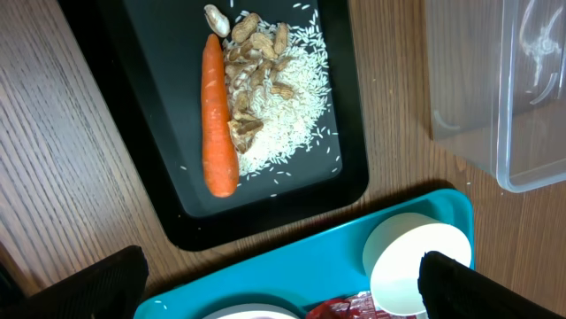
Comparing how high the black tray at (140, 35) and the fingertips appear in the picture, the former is higher.
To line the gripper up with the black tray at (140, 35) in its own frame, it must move 6.1 centimeters up.
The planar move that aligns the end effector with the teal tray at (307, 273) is 2.8 centimeters right and 19.8 centimeters down.
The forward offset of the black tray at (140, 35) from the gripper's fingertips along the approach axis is 17.4 centimeters.
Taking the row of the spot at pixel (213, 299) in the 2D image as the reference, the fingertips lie above it.
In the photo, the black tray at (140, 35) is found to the left of the gripper.
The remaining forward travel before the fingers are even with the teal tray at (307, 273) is 17.7 centimeters.
